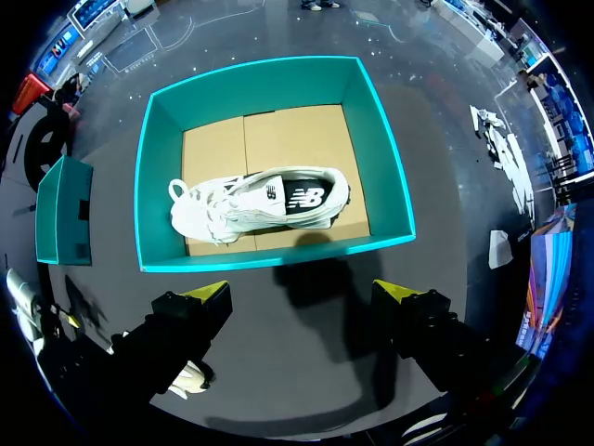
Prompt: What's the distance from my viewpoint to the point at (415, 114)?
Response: 397 mm.

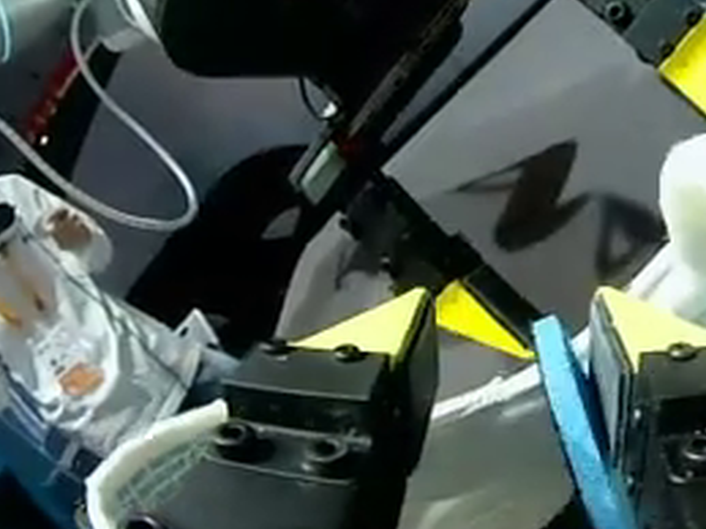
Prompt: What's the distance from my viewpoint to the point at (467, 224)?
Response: 493 mm.

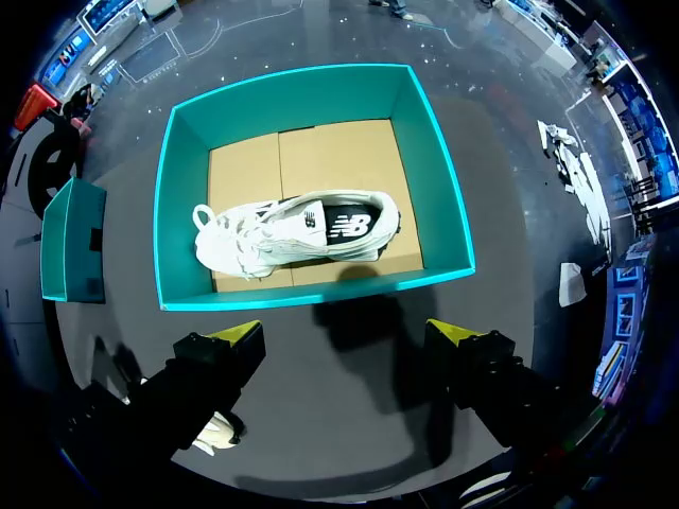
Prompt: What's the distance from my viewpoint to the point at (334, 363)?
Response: 329 mm.

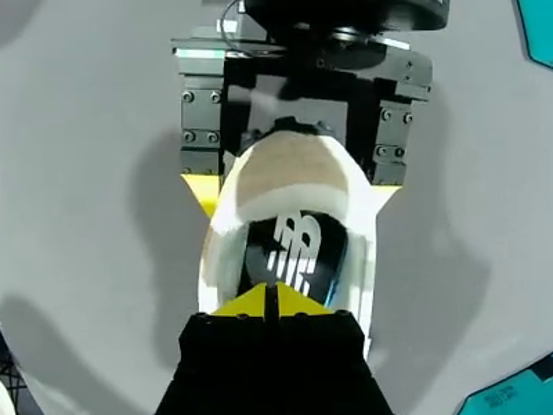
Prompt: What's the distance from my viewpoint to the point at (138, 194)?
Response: 201 mm.

